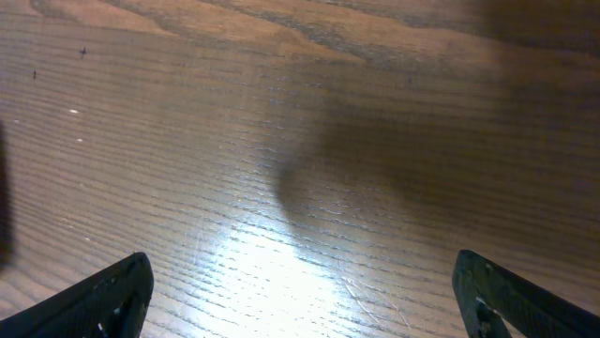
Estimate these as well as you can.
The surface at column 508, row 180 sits 13.1 cm from the camera.
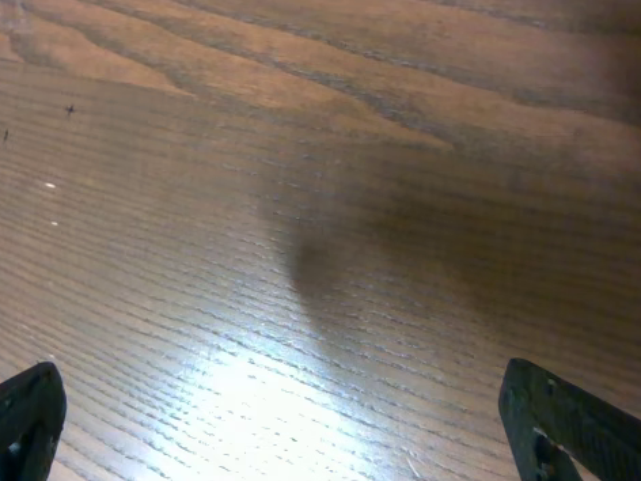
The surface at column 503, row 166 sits 15.3 cm from the camera.
